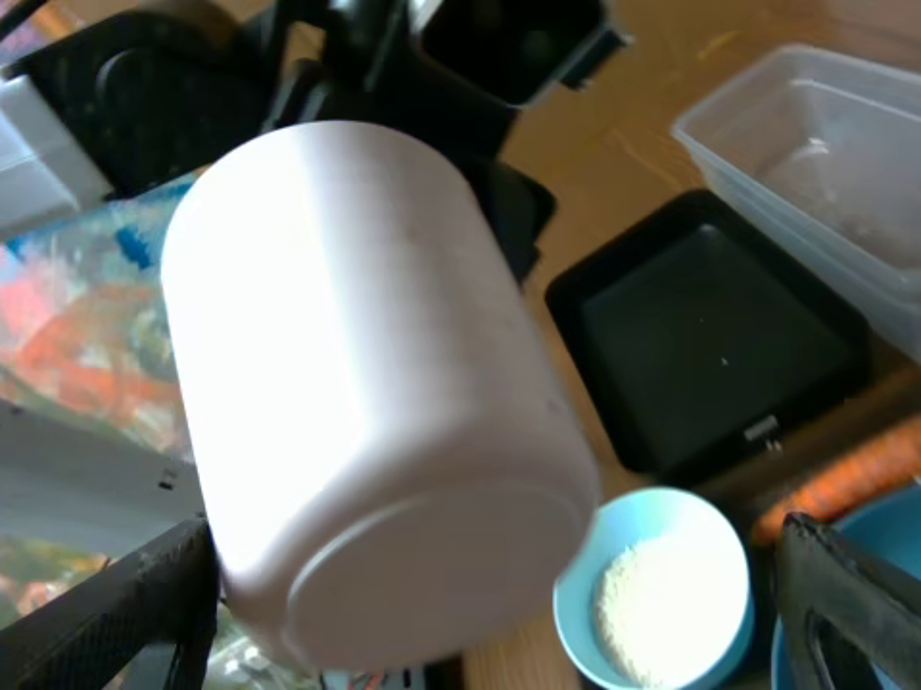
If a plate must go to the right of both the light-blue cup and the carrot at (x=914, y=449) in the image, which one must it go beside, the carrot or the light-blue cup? the carrot
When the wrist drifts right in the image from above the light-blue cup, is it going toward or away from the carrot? toward
